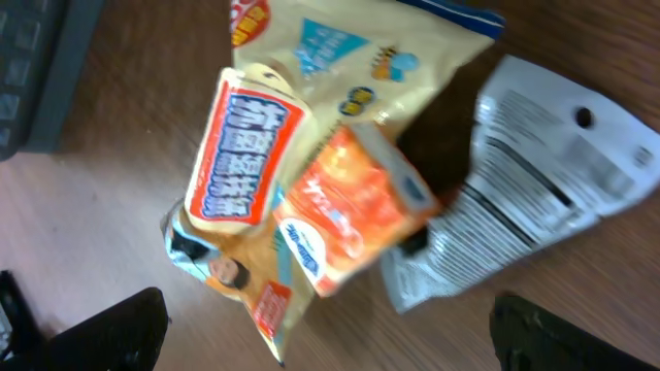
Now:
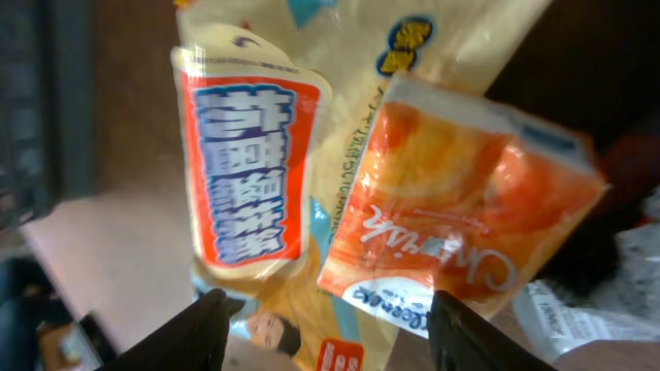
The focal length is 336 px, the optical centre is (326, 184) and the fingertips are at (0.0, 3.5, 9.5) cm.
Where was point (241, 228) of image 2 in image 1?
[226, 191]
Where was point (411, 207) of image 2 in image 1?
[332, 184]
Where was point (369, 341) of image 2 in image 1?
[296, 288]
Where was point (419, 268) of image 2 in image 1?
[323, 226]
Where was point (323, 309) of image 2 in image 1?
[269, 259]
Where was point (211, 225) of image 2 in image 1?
[207, 183]
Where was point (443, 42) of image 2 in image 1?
[378, 104]
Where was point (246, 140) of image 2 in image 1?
[250, 131]
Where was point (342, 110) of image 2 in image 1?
[314, 128]
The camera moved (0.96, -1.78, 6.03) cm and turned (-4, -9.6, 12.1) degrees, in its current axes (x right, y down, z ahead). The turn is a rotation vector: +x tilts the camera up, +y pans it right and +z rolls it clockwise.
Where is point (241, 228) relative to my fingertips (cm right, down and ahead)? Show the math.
In image 1: (226, 191)
Lens distortion: small
Without the rotation = (226, 191) rotated by (4, 9.6, -12.1) degrees = (286, 182)
Disparity in y = 182 - 228 = -46 px
Pixels from centre = 182 - 184 = -2 px
Depth = (focal length * move down - pixels from centre * move ahead) / disparity = (336 * (-1.78) - (-2) * 6.03) / (-46) = (-598.08 - (-12.06)) / (-46) = -586.02 / (-46) = 12.7 cm
Right of the camera = (x - centre x) * depth / focal length = (241 - 326) * 12.7 / 336 = -3.2 cm
Down from the camera = (y - centre y) * depth / focal length = (228 - 184) * 12.7 / 336 = 1.7 cm
Offset = (right, down, depth) - fingertips = (-3.2, 1.7, 12.7) - (0.0, 3.5, 9.5) = (-3.2, -1.8, 3.2) cm
Would closing now pinch that exact spot? no
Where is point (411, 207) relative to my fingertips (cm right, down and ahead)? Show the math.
In image 1: (332, 184)
Lens distortion: small
Without the rotation = (332, 184) rotated by (4, 9.6, -12.1) degrees = (386, 153)
Disparity in y = 153 - 207 = -54 px
Pixels from centre = 153 - 184 = -31 px
Depth = (focal length * move down - pixels from centre * move ahead) / disparity = (336 * (-1.78) - (-31) * 6.03) / (-54) = (-598.08 - (-186.93)) / (-54) = -411.15 / (-54) = 7.6 cm
Right of the camera = (x - centre x) * depth / focal length = (411 - 326) * 7.6 / 336 = 1.9 cm
Down from the camera = (y - centre y) * depth / focal length = (207 - 184) * 7.6 / 336 = 0.5 cm
Offset = (right, down, depth) - fingertips = (1.9, 0.5, 7.6) - (0.0, 3.5, 9.5) = (1.9, -3.0, -1.9) cm
Would closing now pinch that exact spot? no
